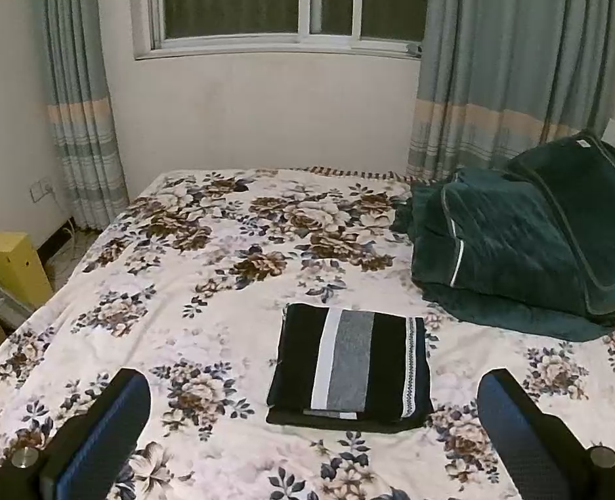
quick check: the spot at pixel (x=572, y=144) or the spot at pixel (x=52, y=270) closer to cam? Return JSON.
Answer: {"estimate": "spot at pixel (x=572, y=144)"}
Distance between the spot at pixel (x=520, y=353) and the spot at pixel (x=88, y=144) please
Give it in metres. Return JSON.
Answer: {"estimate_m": 2.06}
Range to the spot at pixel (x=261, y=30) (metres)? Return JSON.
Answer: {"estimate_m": 1.66}
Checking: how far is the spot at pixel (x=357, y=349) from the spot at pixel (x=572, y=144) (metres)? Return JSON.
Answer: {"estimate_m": 1.02}
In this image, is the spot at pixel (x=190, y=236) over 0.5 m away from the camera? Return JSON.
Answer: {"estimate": true}
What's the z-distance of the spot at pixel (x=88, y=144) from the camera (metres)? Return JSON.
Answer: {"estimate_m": 1.81}
